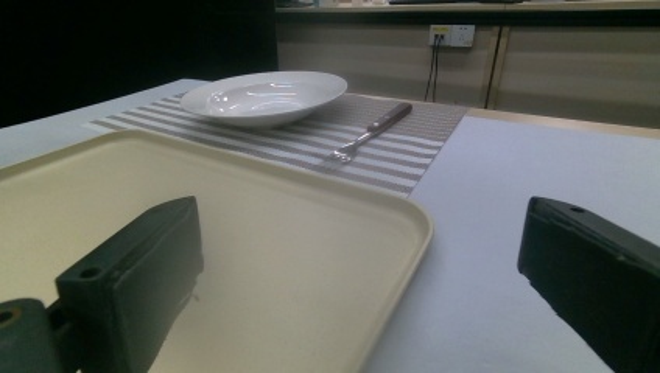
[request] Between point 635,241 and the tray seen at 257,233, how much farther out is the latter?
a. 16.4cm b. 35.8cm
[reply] a
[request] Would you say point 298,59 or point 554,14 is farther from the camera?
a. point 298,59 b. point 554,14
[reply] a
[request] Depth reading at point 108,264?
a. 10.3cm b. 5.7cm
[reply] b
